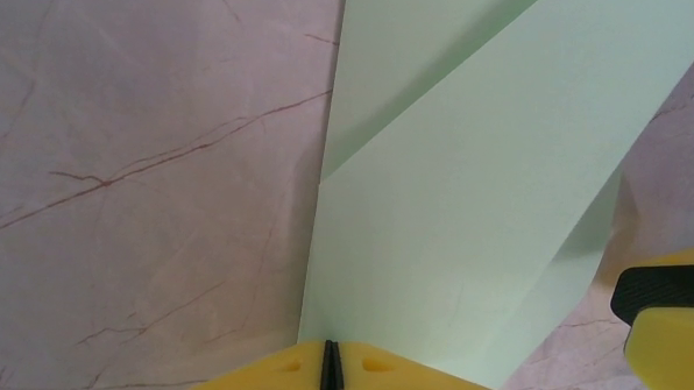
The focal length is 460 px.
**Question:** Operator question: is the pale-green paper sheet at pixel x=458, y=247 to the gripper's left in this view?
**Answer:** No.

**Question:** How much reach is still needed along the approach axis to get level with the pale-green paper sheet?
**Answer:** 2.2 cm ahead.

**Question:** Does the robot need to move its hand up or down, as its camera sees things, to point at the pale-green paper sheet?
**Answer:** Looks like up.

